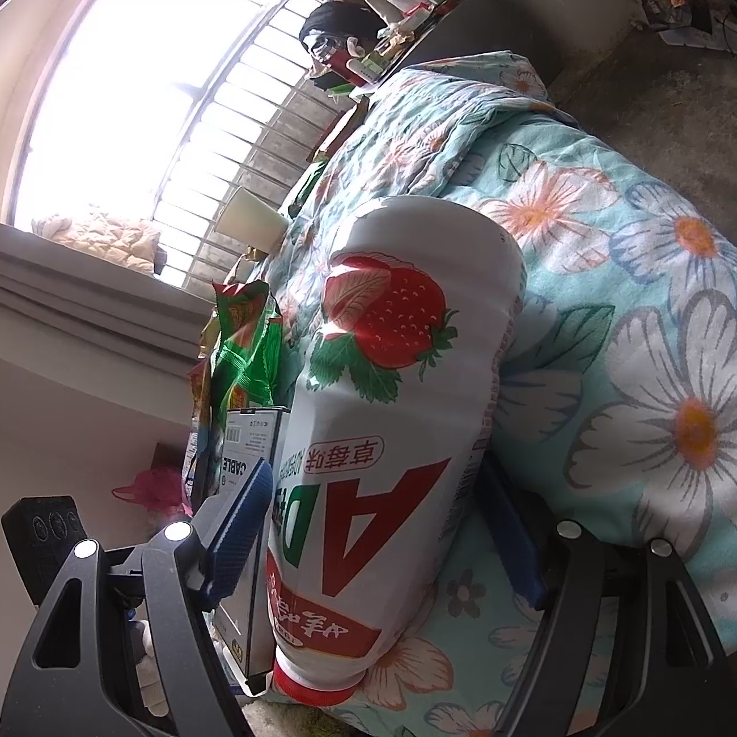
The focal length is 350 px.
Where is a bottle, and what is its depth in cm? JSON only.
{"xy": [397, 385], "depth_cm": 7.8}
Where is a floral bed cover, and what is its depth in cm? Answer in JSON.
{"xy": [665, 395], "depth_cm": 6.6}
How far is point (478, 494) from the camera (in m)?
0.10
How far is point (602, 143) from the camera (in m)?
0.10
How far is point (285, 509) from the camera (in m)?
0.09
